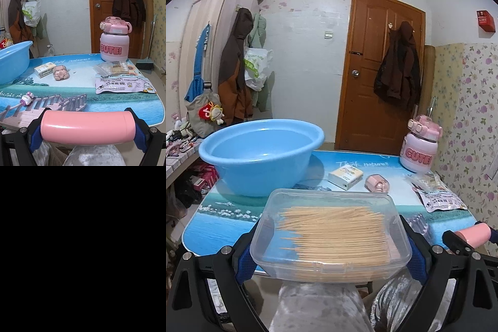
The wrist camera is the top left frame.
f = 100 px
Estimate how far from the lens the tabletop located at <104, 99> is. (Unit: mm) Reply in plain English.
The depth of the tabletop located at <104, 99> is 206 millimeters.
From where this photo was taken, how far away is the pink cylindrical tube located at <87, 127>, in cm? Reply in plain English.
The z-distance from the camera to the pink cylindrical tube located at <87, 127> is 8.3 centimeters.
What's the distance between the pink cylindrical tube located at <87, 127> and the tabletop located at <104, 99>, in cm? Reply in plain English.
The distance separating the pink cylindrical tube located at <87, 127> and the tabletop located at <104, 99> is roughly 12.9 centimeters.
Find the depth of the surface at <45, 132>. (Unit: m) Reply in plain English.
Seen from the camera, the surface at <45, 132> lies at a depth of 0.080 meters.
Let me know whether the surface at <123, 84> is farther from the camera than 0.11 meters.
Yes.
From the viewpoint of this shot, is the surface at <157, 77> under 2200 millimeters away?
Yes.
